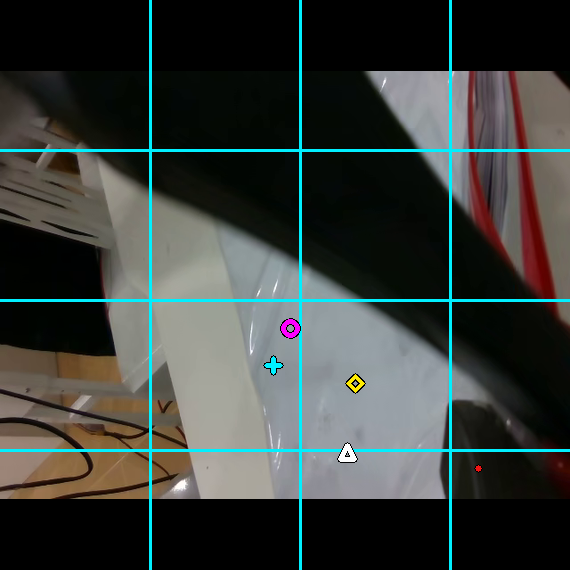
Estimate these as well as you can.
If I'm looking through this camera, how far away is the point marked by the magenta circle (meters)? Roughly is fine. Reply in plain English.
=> Looking through the camera, the point marked by the magenta circle is about 0.31 m away.
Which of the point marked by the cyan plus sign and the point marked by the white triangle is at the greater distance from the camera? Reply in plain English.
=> Measured from the camera, the farther of the point marked by the cyan plus sign and the point marked by the white triangle is the point marked by the cyan plus sign.
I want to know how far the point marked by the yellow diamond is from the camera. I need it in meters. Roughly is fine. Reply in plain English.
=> From the lens, the point marked by the yellow diamond is about 0.27 m away.
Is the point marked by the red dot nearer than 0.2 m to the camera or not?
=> Yep.
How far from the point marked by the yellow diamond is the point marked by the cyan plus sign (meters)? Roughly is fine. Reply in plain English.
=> The distance of the point marked by the cyan plus sign from the point marked by the yellow diamond is about 0.06 m.
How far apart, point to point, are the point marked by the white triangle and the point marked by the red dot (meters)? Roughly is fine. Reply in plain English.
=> The point marked by the red dot lies at a distance from the point marked by the white triangle of about 0.18 m.
